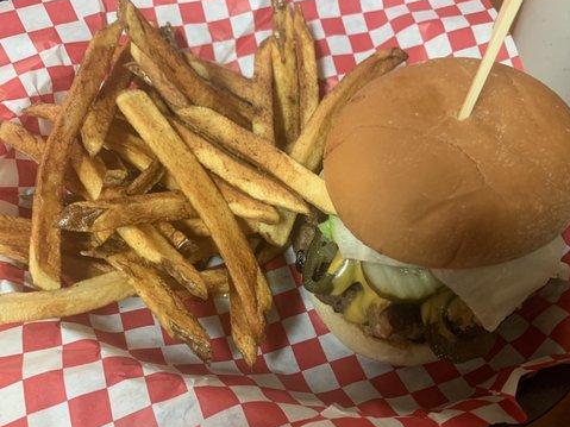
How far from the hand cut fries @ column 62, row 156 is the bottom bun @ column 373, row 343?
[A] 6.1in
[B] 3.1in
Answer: A
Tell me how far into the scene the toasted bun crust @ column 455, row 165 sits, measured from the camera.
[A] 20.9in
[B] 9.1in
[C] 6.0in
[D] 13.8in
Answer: D
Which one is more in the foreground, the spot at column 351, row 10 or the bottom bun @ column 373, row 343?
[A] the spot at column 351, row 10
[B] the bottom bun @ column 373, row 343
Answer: B
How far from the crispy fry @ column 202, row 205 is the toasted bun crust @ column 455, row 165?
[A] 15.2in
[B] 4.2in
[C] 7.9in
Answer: B
